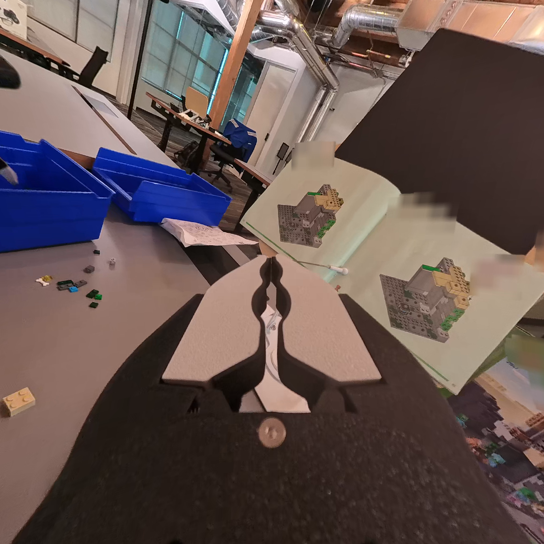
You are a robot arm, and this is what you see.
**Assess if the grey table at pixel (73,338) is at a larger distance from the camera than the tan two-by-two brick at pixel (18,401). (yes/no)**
Yes.

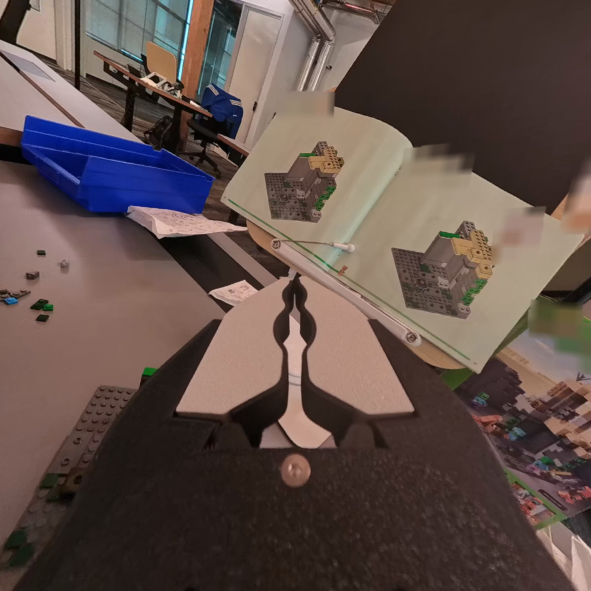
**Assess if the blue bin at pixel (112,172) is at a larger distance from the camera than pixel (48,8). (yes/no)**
No.

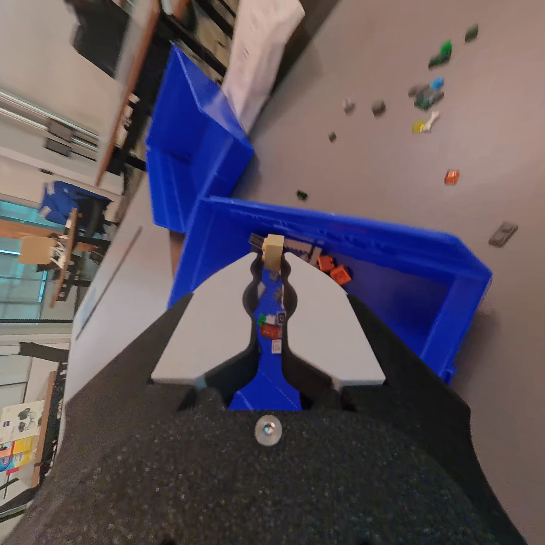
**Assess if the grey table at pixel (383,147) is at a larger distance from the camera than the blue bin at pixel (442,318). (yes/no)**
Yes.

